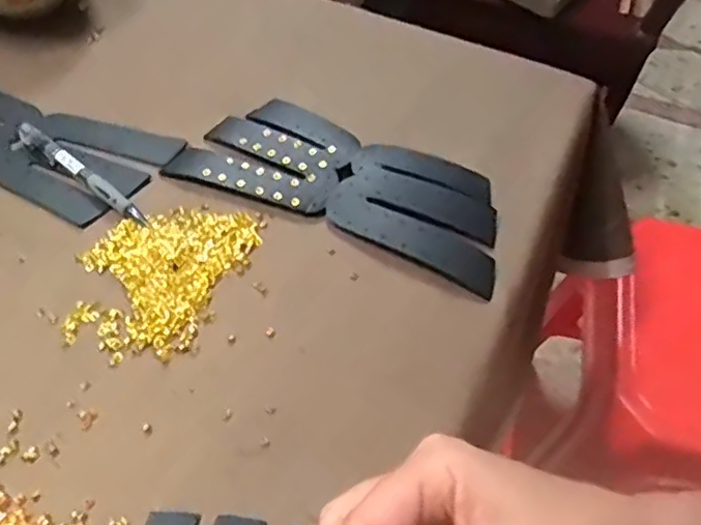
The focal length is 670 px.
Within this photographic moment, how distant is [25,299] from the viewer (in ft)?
1.285

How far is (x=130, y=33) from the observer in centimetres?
54.8

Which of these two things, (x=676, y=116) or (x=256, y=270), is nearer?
(x=256, y=270)

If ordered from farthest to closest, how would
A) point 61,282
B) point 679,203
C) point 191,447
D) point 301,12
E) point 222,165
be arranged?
point 679,203
point 301,12
point 222,165
point 61,282
point 191,447

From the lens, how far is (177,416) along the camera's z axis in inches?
14.23

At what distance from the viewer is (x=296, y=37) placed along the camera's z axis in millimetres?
564

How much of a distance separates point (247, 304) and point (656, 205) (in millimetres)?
1232

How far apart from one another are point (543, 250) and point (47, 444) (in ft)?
1.026

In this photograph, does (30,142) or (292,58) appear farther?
(292,58)

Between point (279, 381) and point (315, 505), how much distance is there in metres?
0.071

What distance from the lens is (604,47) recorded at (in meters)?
1.092

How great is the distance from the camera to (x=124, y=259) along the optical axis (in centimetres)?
41.0

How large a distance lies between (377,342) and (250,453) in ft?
0.322

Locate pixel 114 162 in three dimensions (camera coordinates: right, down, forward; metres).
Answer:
(-0.167, -0.071, 0.458)

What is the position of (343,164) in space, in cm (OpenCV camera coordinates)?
(-0.6, -6.8, 46.4)

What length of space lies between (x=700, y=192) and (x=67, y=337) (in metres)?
1.387

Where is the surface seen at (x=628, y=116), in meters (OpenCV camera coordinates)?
(0.605, -0.322, 1.523)

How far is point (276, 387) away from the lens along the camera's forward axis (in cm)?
37.8

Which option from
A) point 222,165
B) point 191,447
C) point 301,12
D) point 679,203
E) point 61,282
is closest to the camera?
point 191,447

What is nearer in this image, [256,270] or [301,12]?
[256,270]

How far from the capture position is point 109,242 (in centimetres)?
41.8

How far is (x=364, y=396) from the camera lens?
0.381 m

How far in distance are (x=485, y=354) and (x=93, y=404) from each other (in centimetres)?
22.3
